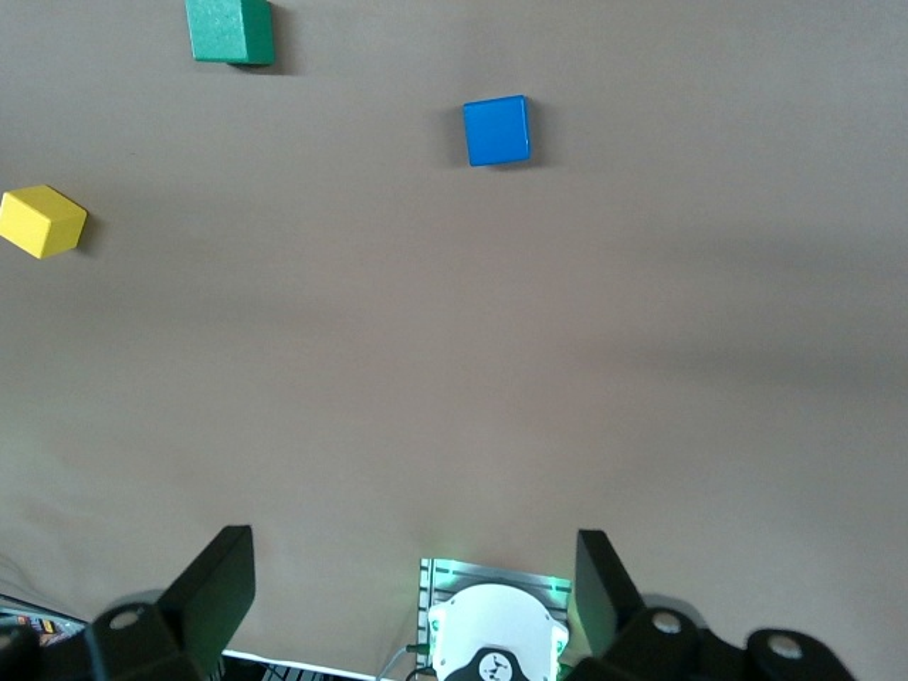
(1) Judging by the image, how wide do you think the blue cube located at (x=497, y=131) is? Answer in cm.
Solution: 5.2 cm
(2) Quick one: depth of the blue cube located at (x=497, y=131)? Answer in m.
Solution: 0.450 m
